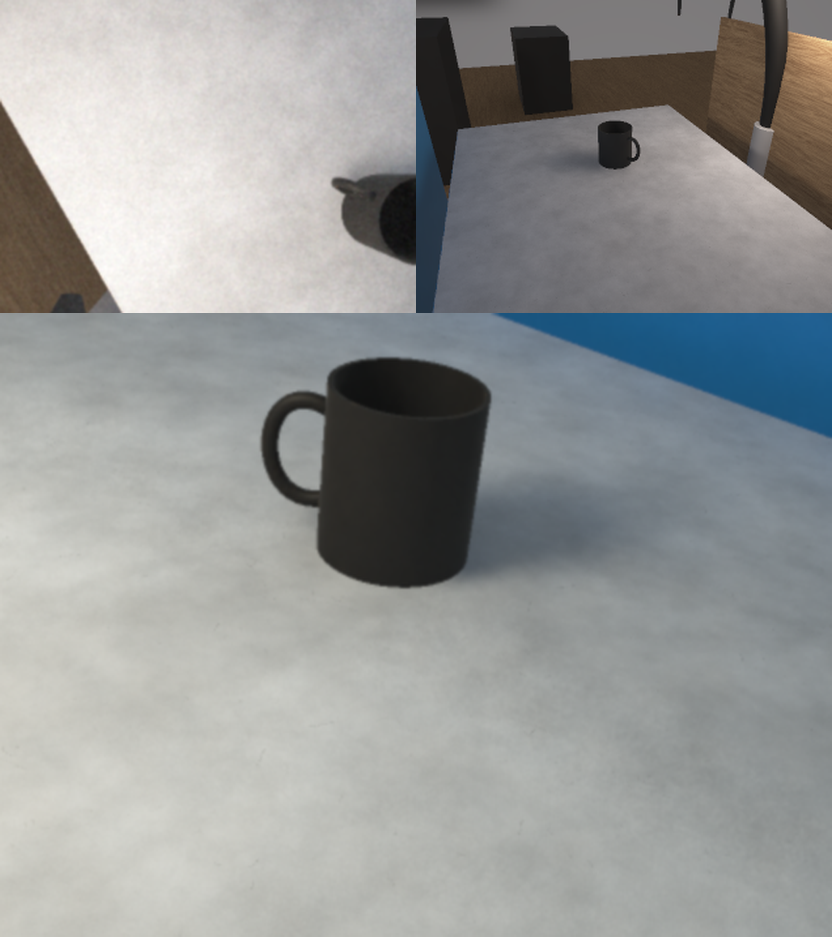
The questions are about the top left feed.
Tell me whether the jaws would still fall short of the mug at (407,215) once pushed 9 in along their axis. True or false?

true

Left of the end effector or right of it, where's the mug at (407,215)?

right

